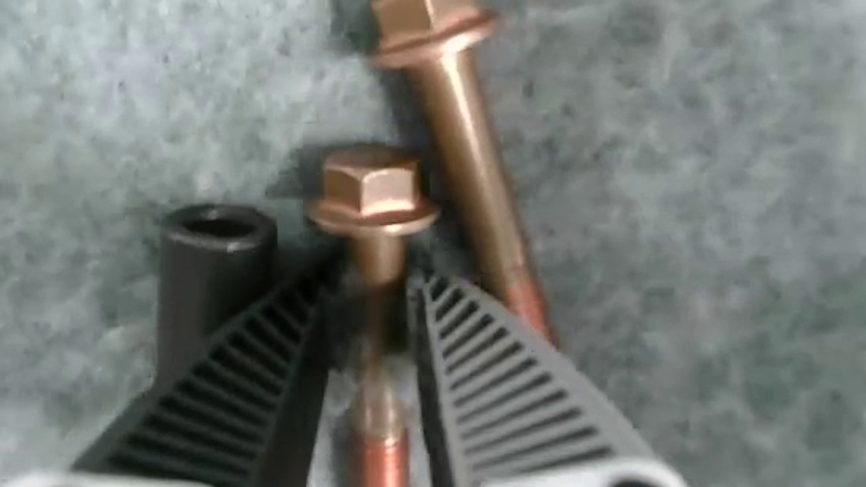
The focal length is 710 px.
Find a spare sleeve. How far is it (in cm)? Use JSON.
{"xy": [208, 268], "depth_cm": 10.8}
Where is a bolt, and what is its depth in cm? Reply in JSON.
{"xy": [373, 191], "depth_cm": 10.6}
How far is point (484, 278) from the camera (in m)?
0.116
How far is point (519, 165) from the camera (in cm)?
11.7
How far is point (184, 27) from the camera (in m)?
0.116
